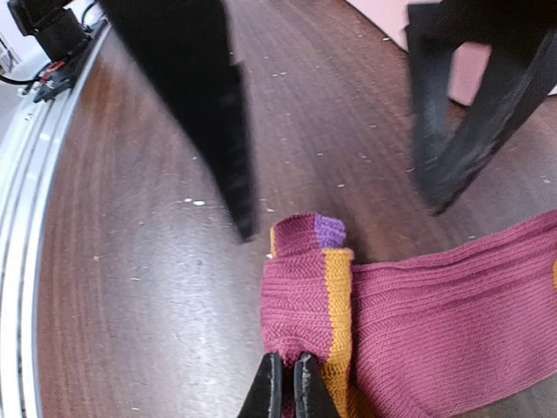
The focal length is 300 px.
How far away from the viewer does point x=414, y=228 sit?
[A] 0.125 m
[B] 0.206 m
A
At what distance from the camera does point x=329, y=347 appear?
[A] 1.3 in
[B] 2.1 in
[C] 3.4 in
C
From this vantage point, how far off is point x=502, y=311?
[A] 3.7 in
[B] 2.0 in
A
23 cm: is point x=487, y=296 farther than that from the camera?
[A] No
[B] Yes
A
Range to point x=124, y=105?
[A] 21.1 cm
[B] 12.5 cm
A
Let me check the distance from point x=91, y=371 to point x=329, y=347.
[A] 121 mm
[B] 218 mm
A
